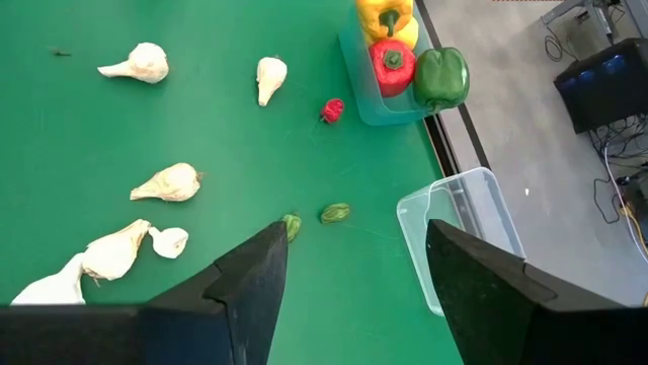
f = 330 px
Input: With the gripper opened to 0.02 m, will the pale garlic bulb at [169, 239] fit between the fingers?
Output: No
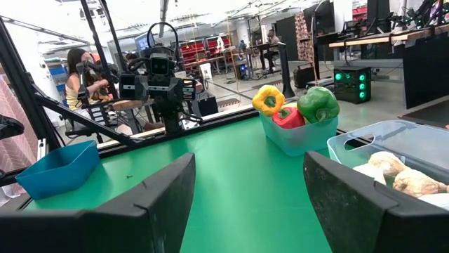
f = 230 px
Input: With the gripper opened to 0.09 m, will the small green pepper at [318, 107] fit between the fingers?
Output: Yes
